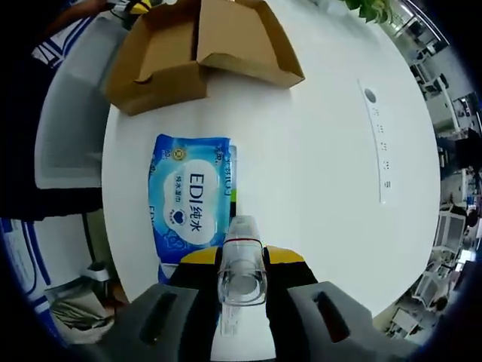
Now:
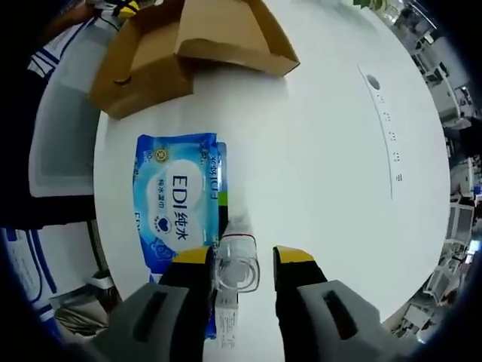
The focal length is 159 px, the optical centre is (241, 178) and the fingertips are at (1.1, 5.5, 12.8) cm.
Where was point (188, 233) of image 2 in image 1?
[202, 225]
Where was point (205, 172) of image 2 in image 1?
[219, 172]
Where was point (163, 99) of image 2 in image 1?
[178, 101]
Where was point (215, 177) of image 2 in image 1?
[229, 177]
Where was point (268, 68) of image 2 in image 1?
[277, 81]
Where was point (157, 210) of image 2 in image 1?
[173, 203]
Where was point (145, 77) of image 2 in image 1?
[165, 79]
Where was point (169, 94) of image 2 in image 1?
[184, 96]
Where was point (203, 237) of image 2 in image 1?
[215, 228]
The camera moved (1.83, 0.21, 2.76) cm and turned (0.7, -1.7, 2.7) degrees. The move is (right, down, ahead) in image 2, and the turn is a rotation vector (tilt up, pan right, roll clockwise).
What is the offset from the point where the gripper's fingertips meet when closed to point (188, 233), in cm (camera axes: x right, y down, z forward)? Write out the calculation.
Match in image 1: (202, 225)
Lens distortion: too large to triangulate
Depth ≈ 16.6 cm
Right of the camera ≈ -6.0 cm
Down from the camera ≈ 6.2 cm
From the fingertips = (right, down, depth) - fingertips = (-6.0, 6.2, 16.6) - (1.1, 5.5, 12.8) = (-7.1, 0.7, 3.8) cm
Between the fingers? no
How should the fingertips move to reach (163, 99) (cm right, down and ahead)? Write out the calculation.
Match in image 1: (178, 101)
Lens distortion: too large to triangulate
Depth ≈ 20.6 cm
Right of the camera ≈ -12.2 cm
Down from the camera ≈ -12.3 cm
From the fingertips = (right, down, depth) - fingertips = (-12.2, -12.3, 20.6) - (1.1, 5.5, 12.8) = (-13.3, -17.8, 7.8) cm
Between the fingers? no
